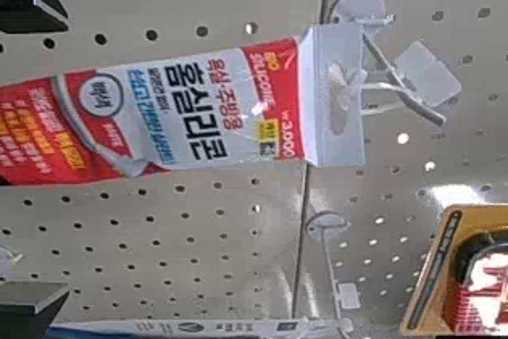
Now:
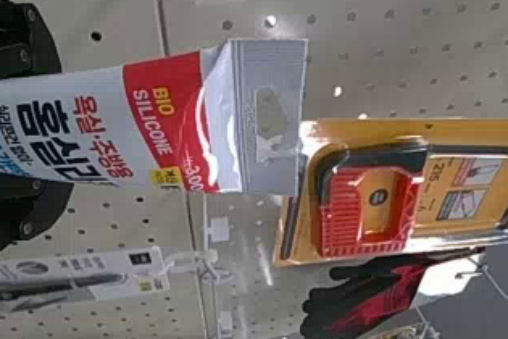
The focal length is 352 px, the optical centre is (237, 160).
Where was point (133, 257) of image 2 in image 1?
[281, 324]
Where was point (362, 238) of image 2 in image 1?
[498, 316]
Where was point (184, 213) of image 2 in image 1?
[294, 268]
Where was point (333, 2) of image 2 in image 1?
[476, 85]
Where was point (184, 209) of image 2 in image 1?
[295, 263]
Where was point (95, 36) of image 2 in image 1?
hidden
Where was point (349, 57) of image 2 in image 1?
[483, 133]
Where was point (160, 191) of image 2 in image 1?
[277, 247]
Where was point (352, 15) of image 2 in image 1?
[493, 96]
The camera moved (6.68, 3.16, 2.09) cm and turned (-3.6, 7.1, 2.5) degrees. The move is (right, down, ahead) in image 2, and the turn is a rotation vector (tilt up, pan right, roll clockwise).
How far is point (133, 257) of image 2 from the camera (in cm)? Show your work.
In image 1: (281, 324)
Lens distortion: small
With the camera's turn undone = (281, 324) rotated by (3.6, -7.1, -2.5) degrees = (243, 295)
Parallax in x = 243 − 133 = 110 px
Pixels from centre = 243 − 237 = 6 px
Depth = (focal length × move right − pixels from centre × move ahead) / parallax = (352 × 6.68 − 6 × 2.09) / 110 = (2351.36 − 12.54) / 110 = 2338.82 / 110 = 21.3 cm
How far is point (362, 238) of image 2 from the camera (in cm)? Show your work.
In image 1: (498, 316)
Lens distortion: small
With the camera's turn undone = (498, 316) rotated by (3.6, -7.1, -2.5) degrees = (436, 270)
Parallax in x = 436 − 362 = 74 px
Pixels from centre = 436 − 237 = 199 px
Depth = (focal length × move right − pixels from centre × move ahead) / parallax = (352 × 6.68 − 199 × 2.09) / 74 = (2351.36 − 415.91) / 74 = 1935.45 / 74 = 26.2 cm
